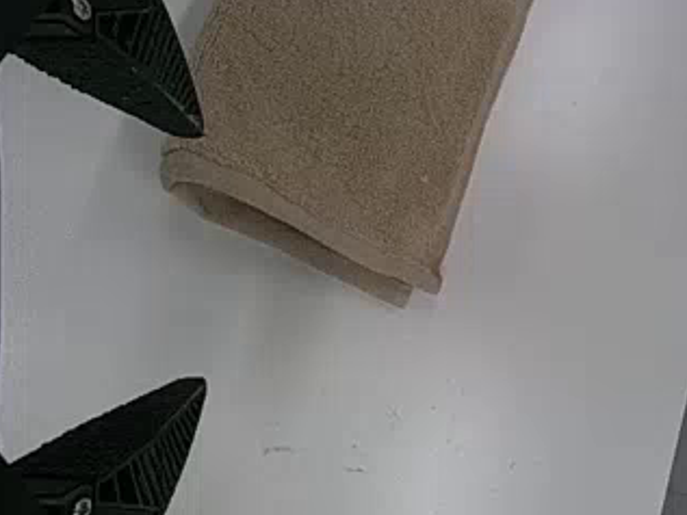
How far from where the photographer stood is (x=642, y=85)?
343 millimetres

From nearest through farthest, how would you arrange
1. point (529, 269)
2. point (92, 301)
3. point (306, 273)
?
point (92, 301), point (306, 273), point (529, 269)

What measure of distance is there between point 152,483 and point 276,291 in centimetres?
13.9

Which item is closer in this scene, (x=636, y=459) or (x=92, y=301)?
(x=92, y=301)

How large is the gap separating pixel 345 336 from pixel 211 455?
93mm

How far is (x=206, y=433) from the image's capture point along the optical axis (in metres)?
0.25

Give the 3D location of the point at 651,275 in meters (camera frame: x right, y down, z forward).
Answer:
(0.243, 0.015, 0.348)

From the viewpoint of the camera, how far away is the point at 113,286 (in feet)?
0.78

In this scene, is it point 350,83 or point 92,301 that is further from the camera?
point 350,83

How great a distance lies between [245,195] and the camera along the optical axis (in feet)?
0.76

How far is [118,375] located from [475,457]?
21.7 centimetres

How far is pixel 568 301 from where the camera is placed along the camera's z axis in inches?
12.70

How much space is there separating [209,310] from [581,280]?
0.25 m

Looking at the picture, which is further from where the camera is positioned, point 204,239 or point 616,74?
point 616,74

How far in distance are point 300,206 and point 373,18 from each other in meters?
0.12

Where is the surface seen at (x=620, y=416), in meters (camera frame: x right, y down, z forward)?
(0.213, 0.123, 0.340)

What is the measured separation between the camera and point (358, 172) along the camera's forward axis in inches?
10.58

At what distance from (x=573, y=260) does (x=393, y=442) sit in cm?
17.9

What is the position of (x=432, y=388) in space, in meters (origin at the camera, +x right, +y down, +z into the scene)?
(0.056, 0.082, 0.290)

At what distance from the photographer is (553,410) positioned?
31.9cm

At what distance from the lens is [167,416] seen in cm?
14.1

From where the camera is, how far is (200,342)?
250 millimetres

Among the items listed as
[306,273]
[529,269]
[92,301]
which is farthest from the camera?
[529,269]
